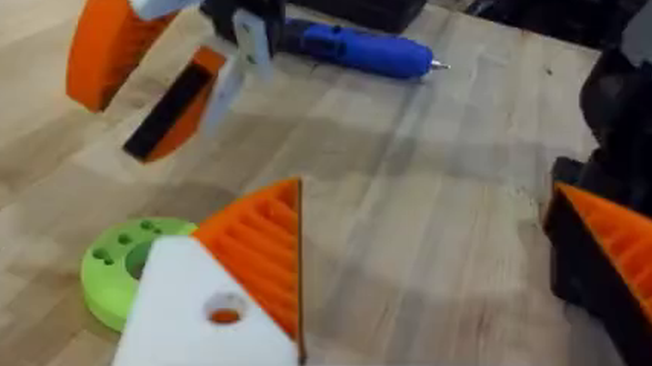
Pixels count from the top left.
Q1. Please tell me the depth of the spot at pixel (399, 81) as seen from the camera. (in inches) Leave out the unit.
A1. 26.6

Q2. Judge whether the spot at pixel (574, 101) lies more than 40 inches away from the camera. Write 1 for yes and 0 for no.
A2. 0

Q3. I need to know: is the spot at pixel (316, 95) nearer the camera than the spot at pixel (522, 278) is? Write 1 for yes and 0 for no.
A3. 0

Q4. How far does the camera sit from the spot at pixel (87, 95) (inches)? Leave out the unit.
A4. 10.2

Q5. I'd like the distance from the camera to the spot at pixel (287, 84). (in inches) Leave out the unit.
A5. 24.1

